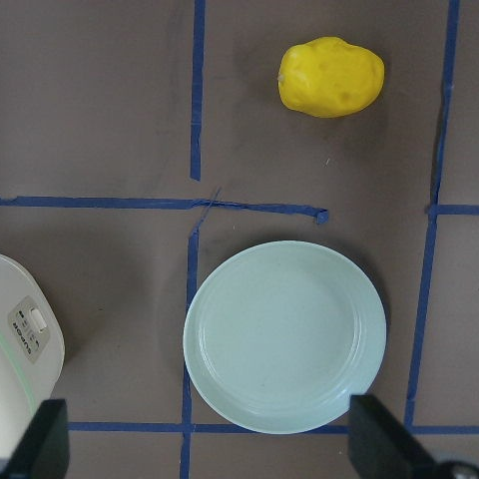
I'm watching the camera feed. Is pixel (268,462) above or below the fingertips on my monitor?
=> below
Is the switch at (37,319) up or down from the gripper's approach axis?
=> down
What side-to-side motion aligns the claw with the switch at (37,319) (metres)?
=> 0.126 left
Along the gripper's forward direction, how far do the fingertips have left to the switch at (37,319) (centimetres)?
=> 22.9
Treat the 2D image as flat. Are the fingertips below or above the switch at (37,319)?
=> below
